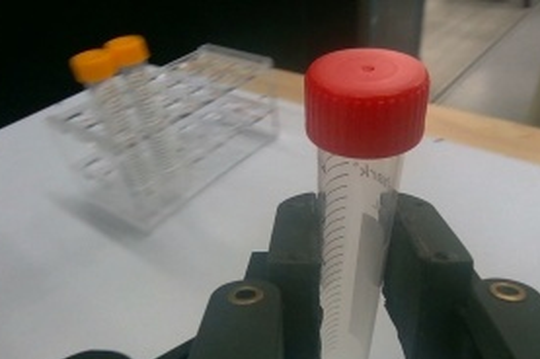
(1) If the goal is to get the orange cap seen at (90,63) farther from the photo's vertical midline, should I tap its right or left side?
Solution: Right
(2) Seen from the camera, does reaching the orange cap seen at (90,63) from its left put the hand between the red cap seen at (365,82) and the orange cap seen at (90,63)?
Solution: No
(3) A laser rangefinder at the camera fires one pulse that strikes both the orange cap seen at (90,63) and the red cap seen at (365,82). Does the reflection off the orange cap seen at (90,63) come back later?
Solution: Yes
